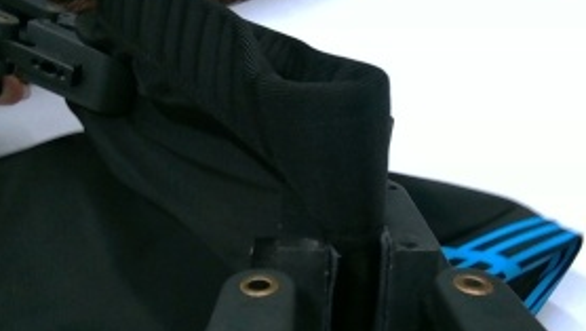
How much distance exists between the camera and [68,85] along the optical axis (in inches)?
6.71

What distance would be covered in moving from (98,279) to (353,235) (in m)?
0.135

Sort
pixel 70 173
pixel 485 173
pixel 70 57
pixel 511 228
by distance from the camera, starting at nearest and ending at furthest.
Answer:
pixel 511 228 < pixel 70 57 < pixel 485 173 < pixel 70 173

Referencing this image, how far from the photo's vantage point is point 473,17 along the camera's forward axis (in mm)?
310

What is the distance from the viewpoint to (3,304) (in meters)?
0.176

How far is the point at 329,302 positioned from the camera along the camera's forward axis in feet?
0.258

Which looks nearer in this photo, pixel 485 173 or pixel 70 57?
pixel 70 57

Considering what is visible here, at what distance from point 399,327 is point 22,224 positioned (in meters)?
0.190

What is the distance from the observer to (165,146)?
0.178 metres

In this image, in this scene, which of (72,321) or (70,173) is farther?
(70,173)

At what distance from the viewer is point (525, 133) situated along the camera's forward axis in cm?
21.5

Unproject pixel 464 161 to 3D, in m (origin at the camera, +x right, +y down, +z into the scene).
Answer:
(0.078, -0.002, 0.206)

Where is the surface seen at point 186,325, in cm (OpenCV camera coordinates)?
(-3.8, 5.8, 16.3)

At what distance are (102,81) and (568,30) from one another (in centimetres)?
26.9

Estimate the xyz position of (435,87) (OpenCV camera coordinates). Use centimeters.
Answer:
(7.8, -4.3, 25.3)

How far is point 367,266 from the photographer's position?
8.4cm

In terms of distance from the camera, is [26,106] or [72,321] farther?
[26,106]

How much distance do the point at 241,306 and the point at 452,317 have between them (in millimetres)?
29

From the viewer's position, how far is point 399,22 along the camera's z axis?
317mm

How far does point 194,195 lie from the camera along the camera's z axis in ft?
0.577

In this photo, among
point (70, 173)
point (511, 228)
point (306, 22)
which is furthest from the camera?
point (306, 22)

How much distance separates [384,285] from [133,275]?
0.128 meters
